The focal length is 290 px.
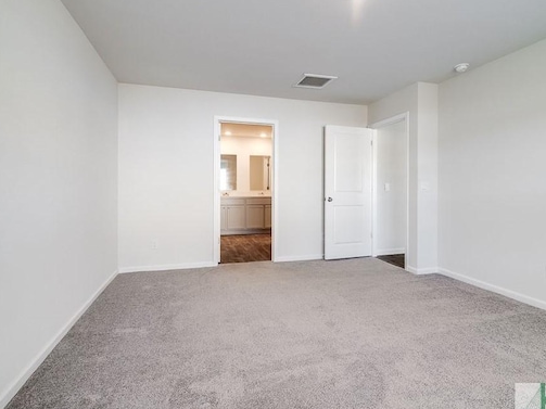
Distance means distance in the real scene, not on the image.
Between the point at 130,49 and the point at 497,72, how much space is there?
12.3ft

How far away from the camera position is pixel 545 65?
2581 mm

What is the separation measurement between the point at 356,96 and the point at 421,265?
8.27 feet

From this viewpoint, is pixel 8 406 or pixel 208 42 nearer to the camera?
pixel 8 406

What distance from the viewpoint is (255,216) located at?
7.41m

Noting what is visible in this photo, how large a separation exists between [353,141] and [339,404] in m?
3.79

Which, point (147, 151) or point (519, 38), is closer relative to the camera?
point (519, 38)

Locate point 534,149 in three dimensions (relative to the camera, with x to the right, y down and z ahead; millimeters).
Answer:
(2442, -518, 2672)

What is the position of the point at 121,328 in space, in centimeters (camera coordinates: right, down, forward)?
(-117, 96, 232)

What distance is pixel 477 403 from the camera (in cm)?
147

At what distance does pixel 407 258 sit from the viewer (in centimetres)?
389

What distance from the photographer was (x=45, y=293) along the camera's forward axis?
6.31 ft

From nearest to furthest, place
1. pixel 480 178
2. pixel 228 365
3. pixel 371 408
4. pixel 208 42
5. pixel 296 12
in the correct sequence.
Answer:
pixel 371 408, pixel 228 365, pixel 296 12, pixel 208 42, pixel 480 178

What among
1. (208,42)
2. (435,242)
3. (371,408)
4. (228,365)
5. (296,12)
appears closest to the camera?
(371,408)

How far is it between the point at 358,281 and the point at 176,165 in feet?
9.15

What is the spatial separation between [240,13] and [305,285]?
8.85ft

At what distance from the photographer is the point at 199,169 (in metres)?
4.08

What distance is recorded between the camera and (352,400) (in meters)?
1.50

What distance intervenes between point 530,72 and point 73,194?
4211mm

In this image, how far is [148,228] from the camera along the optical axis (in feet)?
12.9

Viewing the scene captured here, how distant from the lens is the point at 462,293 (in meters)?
3.05

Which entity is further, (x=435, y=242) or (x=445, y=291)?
(x=435, y=242)

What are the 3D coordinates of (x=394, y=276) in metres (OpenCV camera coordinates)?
(1.53, 0.89, 3.66)
